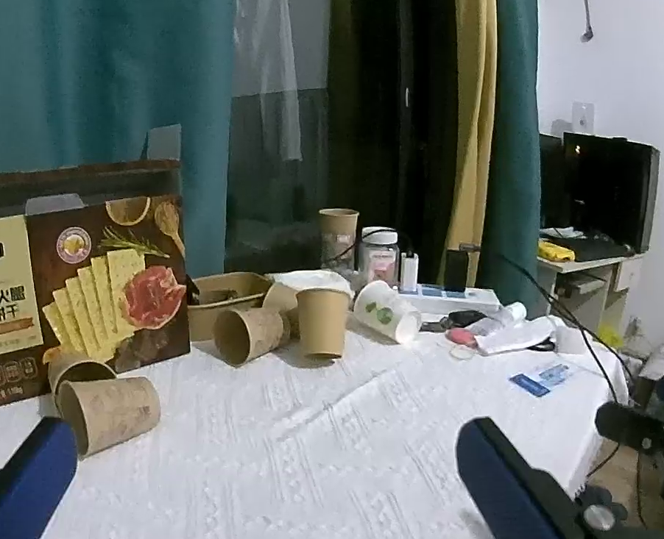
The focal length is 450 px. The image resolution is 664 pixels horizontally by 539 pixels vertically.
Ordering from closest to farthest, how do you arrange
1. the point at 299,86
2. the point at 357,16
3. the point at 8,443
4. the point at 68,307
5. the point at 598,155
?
the point at 8,443 < the point at 68,307 < the point at 357,16 < the point at 299,86 < the point at 598,155

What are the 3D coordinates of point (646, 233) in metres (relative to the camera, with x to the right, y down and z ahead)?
(1.395, -0.170, 1.632)

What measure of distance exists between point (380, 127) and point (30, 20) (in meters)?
1.054

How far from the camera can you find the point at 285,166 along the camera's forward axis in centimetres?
155.0

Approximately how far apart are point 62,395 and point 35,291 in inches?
5.22

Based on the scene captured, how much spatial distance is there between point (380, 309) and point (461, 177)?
655 mm

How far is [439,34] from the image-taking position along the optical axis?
1.186 metres

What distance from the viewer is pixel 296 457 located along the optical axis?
1.307 ft

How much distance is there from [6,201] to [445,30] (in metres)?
1.208

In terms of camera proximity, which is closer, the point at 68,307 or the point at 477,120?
the point at 68,307

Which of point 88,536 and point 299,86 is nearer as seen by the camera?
point 88,536

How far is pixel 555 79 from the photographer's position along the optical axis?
78.10 inches

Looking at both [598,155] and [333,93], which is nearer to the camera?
[333,93]

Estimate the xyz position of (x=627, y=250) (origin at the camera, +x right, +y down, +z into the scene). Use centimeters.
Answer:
(122.9, -9.1, 157.8)

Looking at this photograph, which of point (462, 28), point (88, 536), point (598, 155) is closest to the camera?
point (88, 536)

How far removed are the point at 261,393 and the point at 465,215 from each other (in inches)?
34.07

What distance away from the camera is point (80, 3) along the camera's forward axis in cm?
47.2

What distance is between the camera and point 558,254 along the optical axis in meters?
1.269

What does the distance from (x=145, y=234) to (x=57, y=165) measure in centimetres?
18.2

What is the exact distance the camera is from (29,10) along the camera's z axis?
40.9 cm

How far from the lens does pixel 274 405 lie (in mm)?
482

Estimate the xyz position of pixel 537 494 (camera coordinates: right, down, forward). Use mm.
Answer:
(43, 44, 77)

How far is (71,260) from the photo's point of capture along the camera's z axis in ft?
1.446
